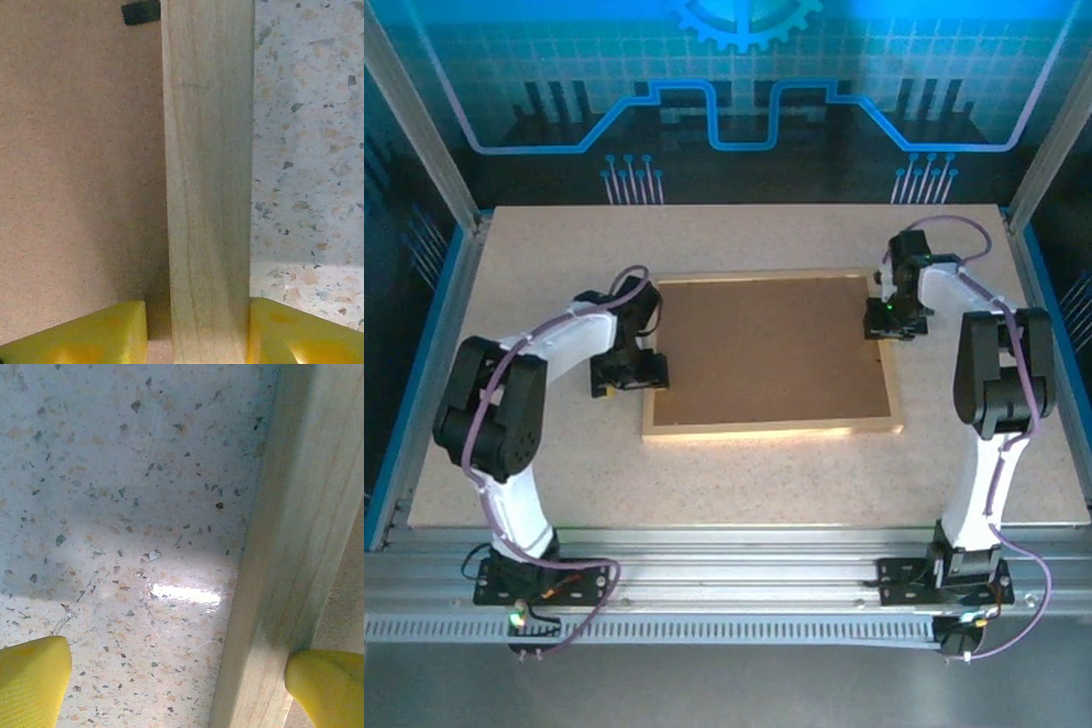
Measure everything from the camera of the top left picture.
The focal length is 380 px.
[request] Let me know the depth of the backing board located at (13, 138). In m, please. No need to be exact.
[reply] 0.11 meters
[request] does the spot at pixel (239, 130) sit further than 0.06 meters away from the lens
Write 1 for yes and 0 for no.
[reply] 1
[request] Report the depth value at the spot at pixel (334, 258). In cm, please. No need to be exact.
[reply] 10 centimeters
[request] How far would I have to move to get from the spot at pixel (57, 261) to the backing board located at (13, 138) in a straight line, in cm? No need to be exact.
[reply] 4 centimeters
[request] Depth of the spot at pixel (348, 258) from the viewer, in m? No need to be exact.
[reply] 0.10 meters
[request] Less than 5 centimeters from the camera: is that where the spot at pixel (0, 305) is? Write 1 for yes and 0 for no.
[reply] 0
